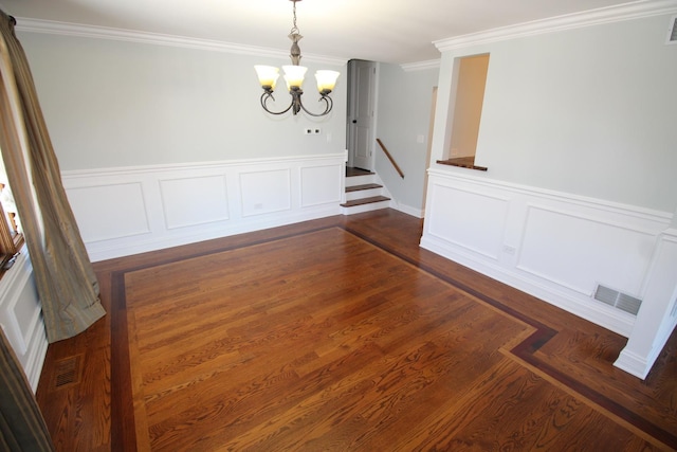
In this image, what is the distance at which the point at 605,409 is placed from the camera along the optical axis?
207cm

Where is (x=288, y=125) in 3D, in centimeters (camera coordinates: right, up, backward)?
(-75, 151, -489)

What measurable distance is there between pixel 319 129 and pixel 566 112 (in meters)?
3.33

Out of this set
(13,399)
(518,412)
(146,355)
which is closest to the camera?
(13,399)

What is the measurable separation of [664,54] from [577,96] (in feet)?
1.82

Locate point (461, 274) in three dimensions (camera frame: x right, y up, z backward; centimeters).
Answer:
(141, -56, -375)

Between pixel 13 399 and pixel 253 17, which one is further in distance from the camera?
pixel 253 17

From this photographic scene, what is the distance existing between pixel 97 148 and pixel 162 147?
2.11 ft

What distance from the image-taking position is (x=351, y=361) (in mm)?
2422

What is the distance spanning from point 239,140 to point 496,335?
3841 mm

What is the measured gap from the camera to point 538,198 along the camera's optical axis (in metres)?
3.15

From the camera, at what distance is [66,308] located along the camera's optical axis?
2641mm

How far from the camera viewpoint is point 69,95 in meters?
3.39

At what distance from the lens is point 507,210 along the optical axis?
11.3 ft

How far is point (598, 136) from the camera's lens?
2697mm

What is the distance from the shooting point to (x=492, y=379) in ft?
7.48

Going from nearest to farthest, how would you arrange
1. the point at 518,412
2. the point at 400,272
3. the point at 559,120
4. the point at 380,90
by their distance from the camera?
the point at 518,412 < the point at 559,120 < the point at 400,272 < the point at 380,90

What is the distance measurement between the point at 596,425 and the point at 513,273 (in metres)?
1.71

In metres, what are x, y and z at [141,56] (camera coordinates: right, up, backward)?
(-2.20, 1.89, -3.65)

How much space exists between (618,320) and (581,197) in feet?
3.56

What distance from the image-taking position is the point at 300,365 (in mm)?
2373

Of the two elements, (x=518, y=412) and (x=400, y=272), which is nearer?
(x=518, y=412)

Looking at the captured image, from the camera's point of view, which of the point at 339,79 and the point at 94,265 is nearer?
the point at 94,265
